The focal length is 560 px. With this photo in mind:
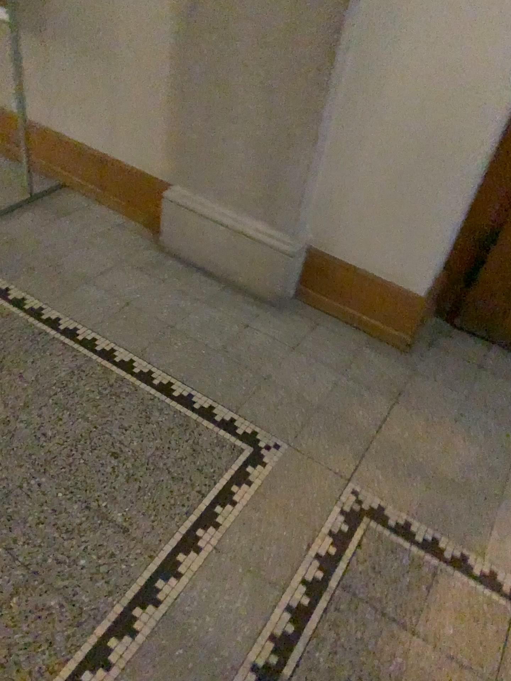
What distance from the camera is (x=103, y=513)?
56.5 inches

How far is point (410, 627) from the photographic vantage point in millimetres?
1337

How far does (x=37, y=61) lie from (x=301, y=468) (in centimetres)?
204

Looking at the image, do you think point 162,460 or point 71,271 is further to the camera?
point 71,271

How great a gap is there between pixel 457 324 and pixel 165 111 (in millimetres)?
1439

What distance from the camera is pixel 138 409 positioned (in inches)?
67.5

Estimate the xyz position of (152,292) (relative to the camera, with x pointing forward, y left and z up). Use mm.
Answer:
(2182, 399, 158)

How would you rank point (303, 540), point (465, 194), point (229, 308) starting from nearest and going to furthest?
point (303, 540), point (465, 194), point (229, 308)

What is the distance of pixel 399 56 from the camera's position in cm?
169

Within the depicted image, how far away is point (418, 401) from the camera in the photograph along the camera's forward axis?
1953 millimetres

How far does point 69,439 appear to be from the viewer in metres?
1.59

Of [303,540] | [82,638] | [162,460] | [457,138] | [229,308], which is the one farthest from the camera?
[229,308]

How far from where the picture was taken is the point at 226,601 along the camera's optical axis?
132 centimetres

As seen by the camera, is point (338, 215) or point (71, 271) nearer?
point (338, 215)

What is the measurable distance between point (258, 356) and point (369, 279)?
20.5 inches

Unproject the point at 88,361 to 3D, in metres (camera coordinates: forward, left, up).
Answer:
(1.83, 0.54, -0.09)

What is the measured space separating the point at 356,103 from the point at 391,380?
0.95 m

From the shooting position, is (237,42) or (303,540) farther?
(237,42)

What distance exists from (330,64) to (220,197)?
0.64 metres

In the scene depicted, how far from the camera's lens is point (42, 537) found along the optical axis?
136cm

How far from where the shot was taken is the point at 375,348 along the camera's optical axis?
2146mm

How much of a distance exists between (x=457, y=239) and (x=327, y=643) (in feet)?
4.83

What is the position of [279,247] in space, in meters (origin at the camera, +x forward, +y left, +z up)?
(2.10, -0.09, 0.32)
